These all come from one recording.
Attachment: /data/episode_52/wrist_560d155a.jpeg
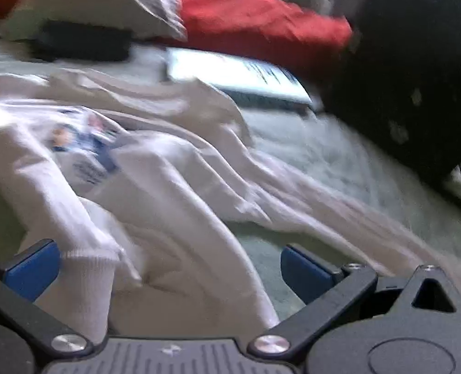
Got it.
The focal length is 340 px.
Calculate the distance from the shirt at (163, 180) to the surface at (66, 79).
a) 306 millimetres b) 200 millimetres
a

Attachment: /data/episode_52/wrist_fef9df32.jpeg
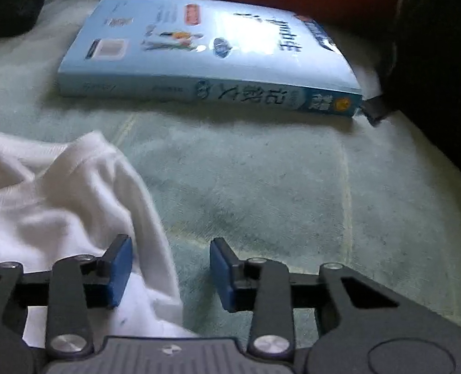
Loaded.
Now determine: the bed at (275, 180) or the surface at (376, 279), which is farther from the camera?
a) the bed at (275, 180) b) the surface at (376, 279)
a

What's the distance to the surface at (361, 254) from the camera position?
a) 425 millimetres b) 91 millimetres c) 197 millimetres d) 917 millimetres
c

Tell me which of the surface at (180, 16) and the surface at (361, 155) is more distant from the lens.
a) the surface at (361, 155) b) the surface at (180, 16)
b

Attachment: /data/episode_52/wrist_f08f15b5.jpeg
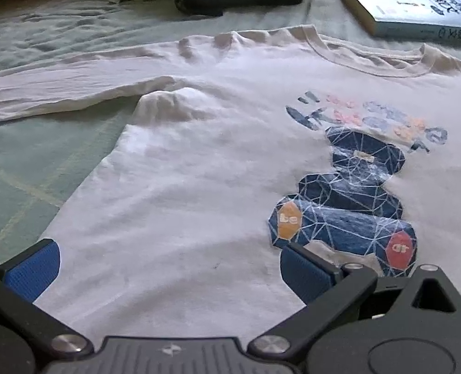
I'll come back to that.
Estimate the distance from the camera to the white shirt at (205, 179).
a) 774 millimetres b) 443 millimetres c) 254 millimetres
c

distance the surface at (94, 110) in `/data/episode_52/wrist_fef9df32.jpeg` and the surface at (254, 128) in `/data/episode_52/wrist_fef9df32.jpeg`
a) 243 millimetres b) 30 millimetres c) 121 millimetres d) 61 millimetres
c

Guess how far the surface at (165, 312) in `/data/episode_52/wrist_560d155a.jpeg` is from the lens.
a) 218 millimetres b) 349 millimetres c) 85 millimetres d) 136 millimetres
a

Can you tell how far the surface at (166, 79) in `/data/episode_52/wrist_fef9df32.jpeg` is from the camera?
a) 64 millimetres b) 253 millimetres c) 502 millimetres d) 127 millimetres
b

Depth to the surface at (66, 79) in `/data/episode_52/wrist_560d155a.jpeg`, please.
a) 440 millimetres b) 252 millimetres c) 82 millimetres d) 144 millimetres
a

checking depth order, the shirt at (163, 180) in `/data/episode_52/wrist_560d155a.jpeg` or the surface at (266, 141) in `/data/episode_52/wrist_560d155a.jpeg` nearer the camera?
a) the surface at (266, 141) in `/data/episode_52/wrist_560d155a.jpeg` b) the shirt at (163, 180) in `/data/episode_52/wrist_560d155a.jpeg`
b

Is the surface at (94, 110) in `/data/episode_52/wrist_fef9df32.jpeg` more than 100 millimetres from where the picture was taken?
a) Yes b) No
a

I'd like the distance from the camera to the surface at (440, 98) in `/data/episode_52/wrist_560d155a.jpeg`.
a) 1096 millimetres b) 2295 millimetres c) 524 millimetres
c

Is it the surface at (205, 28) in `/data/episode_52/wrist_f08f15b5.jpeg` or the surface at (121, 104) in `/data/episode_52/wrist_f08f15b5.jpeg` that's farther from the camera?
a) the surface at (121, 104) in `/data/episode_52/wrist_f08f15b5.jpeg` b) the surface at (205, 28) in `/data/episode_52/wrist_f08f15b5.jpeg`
b

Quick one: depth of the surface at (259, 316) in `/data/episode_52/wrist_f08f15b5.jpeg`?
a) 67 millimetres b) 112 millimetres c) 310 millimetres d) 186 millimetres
d

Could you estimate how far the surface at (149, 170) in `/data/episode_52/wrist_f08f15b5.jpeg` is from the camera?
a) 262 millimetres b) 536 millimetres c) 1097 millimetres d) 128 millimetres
a

